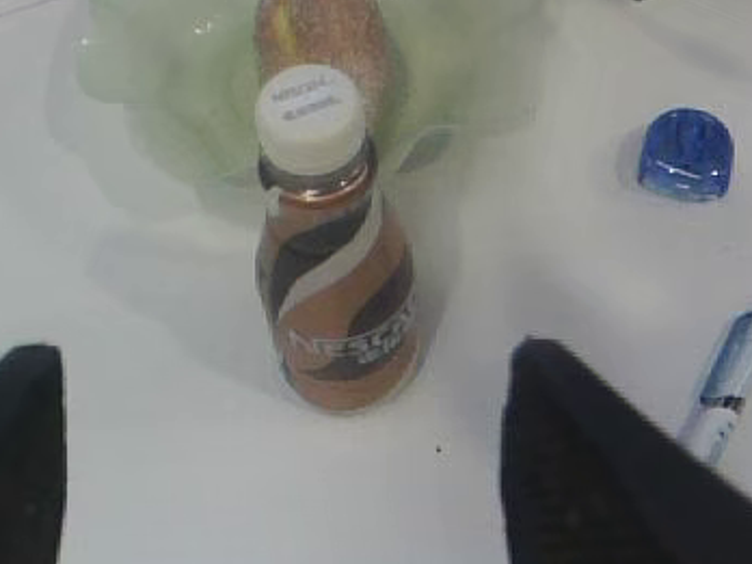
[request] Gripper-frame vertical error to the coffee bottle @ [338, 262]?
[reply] down 8.8 centimetres
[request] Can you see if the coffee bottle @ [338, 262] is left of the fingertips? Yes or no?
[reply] no
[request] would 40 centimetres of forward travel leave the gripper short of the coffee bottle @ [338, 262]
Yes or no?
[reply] no
